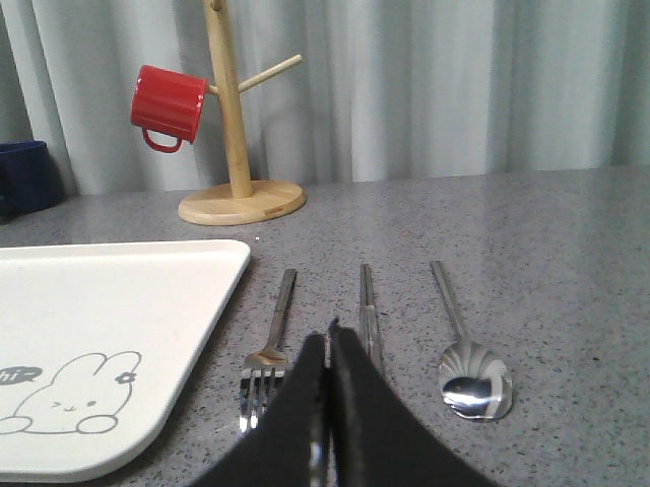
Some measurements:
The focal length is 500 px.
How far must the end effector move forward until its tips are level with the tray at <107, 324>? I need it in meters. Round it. Still 0.21 m.
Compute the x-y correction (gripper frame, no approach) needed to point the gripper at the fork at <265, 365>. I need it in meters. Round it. Move the gripper 0.03 m left and 0.09 m down.
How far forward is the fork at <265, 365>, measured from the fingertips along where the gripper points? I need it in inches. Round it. It's 5 in.
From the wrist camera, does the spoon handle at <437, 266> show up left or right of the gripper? For the spoon handle at <437, 266>, it's right.
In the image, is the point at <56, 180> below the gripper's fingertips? No.
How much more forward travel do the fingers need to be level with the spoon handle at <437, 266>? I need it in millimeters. Estimated 273 mm.
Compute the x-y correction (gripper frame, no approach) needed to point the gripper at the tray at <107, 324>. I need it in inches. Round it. The alignment correction needed for the tray at <107, 324> in the end effector's frame is 6 in left and 4 in down.
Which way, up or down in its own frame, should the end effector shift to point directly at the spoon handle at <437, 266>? Move the gripper down.
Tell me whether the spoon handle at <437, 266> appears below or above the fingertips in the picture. The spoon handle at <437, 266> appears above the fingertips in the picture.
